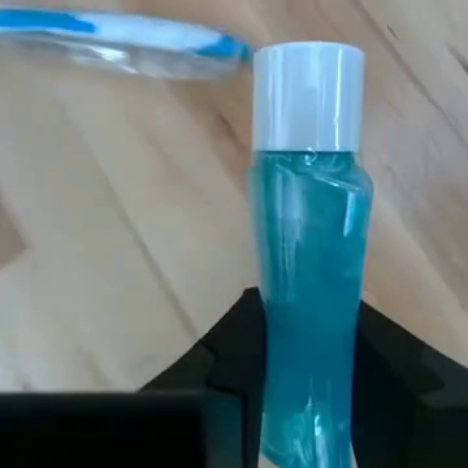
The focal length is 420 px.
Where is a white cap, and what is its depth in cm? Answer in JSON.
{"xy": [308, 99], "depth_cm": 7.4}
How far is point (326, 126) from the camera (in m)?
0.075
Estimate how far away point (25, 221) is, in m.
0.178
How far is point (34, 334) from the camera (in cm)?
17.5
